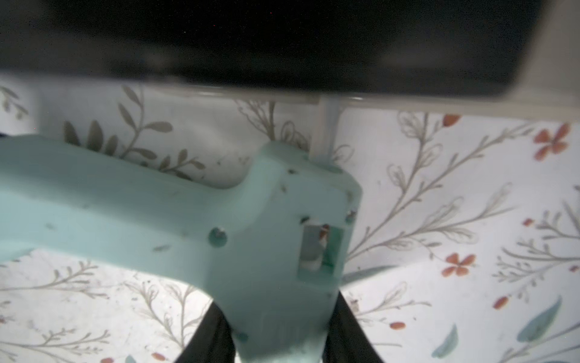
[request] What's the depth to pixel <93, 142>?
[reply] From the lens, pixel <93, 142> is about 7.1 centimeters away.
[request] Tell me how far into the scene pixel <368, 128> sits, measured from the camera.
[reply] Pixel <368, 128> appears at a camera distance of 7.0 centimeters.
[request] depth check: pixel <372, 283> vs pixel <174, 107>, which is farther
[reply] When pixel <372, 283> and pixel <174, 107> are compared by camera distance, the farther is pixel <372, 283>.
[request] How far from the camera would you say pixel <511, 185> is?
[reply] The z-distance from the camera to pixel <511, 185> is 7.8 centimeters.
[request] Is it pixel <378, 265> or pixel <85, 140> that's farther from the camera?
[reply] From the camera's viewpoint, the farther of pixel <378, 265> and pixel <85, 140> is pixel <378, 265>.
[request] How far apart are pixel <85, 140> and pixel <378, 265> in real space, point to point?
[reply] The Euclidean distance from pixel <85, 140> to pixel <378, 265> measures 12.5 centimeters.
